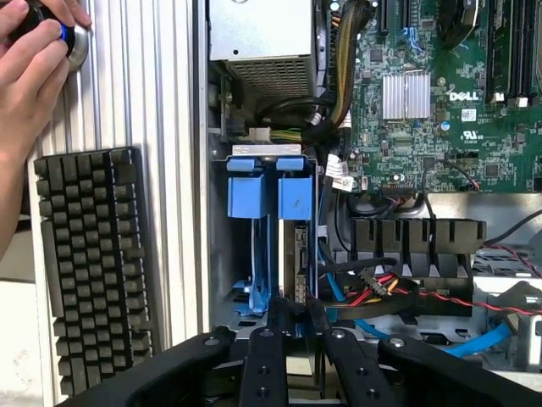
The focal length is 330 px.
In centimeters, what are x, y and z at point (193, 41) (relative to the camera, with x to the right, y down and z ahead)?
(-4.7, -10.2, 20.3)

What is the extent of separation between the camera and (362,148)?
33.8 centimetres

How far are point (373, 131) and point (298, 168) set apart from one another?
16.3cm

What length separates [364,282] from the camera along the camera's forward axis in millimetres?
258

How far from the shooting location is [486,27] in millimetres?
313

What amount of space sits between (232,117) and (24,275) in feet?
1.785

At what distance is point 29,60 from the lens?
13.02 inches

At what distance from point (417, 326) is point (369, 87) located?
8.88 inches

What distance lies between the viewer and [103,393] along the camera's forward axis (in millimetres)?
76

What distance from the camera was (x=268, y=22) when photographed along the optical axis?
19.9cm

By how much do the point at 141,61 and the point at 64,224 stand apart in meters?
0.210

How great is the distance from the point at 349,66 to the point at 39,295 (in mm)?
462

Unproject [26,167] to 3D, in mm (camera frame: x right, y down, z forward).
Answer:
(-311, -51, 420)

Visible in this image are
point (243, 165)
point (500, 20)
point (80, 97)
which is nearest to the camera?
point (243, 165)

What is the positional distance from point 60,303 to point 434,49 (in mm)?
493

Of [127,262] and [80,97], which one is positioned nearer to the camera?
[127,262]

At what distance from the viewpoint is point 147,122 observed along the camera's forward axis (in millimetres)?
394

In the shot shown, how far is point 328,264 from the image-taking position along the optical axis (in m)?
0.262

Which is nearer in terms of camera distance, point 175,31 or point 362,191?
point 362,191

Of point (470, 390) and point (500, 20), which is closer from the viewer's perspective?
point (470, 390)

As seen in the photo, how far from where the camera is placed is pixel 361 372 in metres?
0.084

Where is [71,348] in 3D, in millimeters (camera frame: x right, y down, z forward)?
(-237, 168, 393)

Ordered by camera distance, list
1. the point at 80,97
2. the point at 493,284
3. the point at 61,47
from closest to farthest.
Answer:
the point at 493,284, the point at 61,47, the point at 80,97
